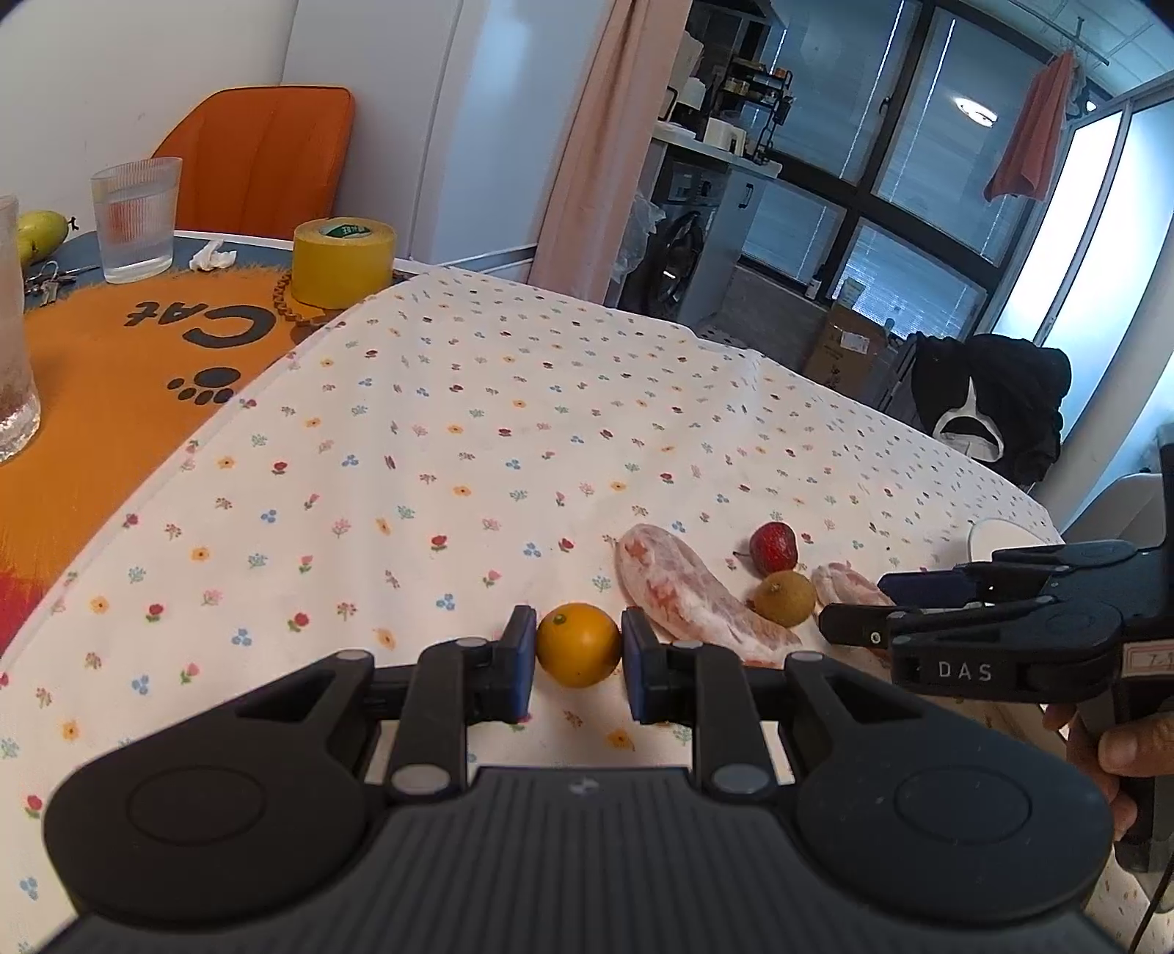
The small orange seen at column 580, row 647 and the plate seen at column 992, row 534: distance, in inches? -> 12.3 inches
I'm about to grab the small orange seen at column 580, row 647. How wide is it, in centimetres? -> 2.3 centimetres
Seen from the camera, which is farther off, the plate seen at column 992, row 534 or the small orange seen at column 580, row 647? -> the plate
